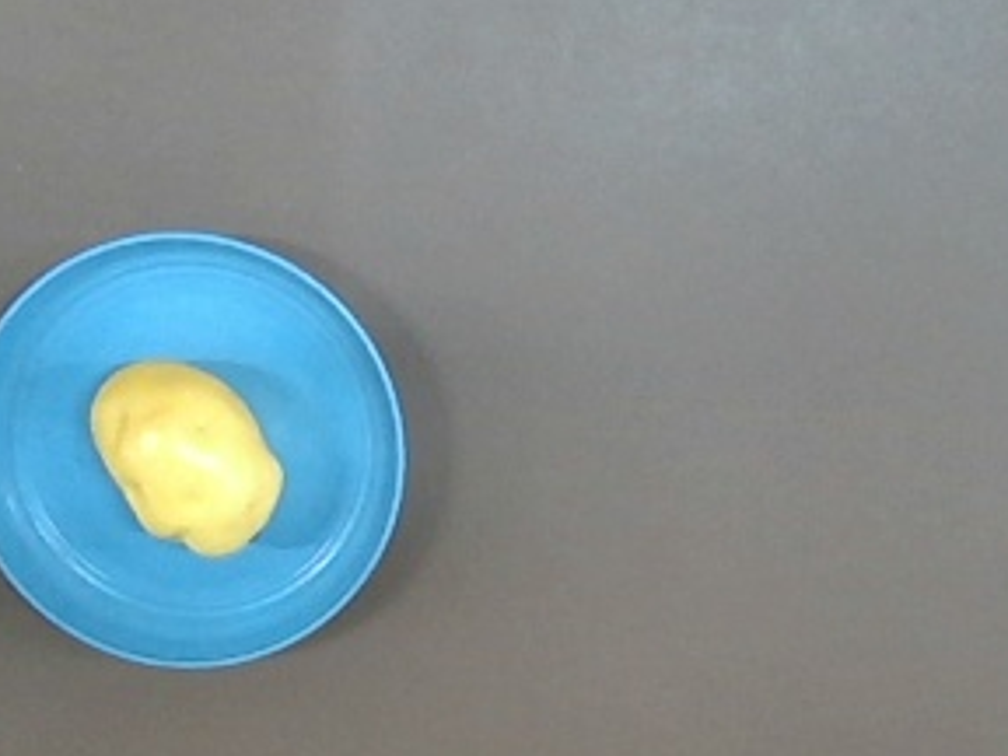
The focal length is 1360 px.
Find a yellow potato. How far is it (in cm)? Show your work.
Position in the image: (194, 467)
Endpoints: (135, 366), (243, 546)
Apparent size = √((243 − 135)² + (546 − 366)²) = 210 px
True size ≈ 9.0 cm
Distance = focal length × true size ÷ apparent size = 1360 × 9.0 ÷ 210 = 58.3 cm
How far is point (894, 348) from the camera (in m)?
0.615
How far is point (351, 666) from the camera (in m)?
0.641
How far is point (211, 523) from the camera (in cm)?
58.2
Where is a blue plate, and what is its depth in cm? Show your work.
Position in the image: (194, 299)
Endpoints: (183, 236), (183, 666)
Apparent size = 666 − 236 = 430 px
True size ≈ 19.7 cm
Distance = focal length × true size ÷ apparent size = 1360 × 19.7 ÷ 430 = 62.3 cm
